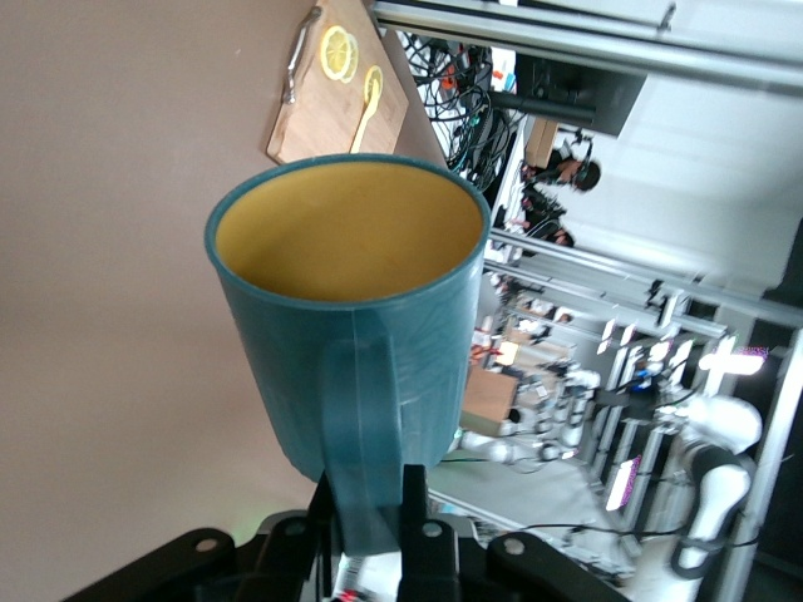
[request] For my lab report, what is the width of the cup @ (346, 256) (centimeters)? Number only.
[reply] 6.5
